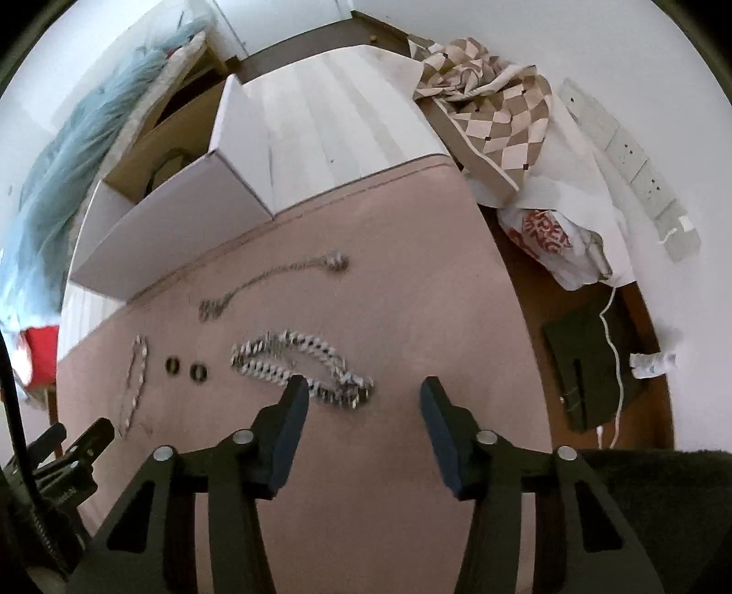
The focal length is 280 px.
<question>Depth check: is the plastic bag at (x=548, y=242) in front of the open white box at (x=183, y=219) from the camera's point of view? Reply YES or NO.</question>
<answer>NO.</answer>
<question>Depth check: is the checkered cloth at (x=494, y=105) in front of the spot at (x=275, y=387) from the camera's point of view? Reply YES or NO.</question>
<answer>NO.</answer>
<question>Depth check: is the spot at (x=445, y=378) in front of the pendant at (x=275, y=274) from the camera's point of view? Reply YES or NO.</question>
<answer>YES.</answer>
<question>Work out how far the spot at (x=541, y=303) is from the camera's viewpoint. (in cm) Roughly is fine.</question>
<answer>54 cm.</answer>
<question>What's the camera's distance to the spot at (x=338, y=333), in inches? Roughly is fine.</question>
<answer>Depth: 6 in.</answer>
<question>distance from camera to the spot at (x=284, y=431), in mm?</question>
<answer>Close to 82 mm.</answer>
